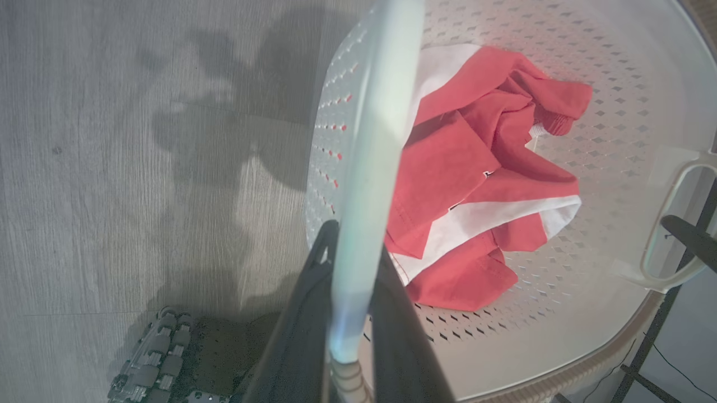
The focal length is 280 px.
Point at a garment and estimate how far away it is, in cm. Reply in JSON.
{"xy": [486, 199], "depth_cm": 19.0}
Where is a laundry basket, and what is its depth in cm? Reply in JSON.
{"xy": [623, 45], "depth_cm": 17.8}
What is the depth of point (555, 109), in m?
0.22
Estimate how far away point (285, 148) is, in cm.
41.2
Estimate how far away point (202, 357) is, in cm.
33.2
